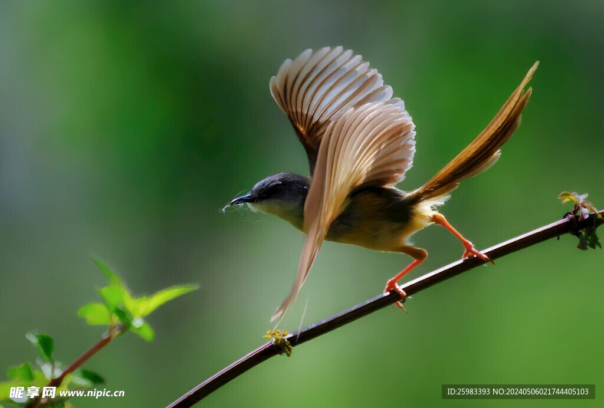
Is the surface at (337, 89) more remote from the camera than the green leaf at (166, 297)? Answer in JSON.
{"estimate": true}
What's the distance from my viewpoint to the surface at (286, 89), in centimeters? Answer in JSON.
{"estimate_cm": 21.0}
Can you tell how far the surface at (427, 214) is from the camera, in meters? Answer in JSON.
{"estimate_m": 0.221}
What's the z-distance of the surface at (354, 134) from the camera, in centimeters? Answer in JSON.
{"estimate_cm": 16.5}
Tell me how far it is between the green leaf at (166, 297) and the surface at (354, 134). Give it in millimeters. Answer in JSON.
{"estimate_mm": 46}
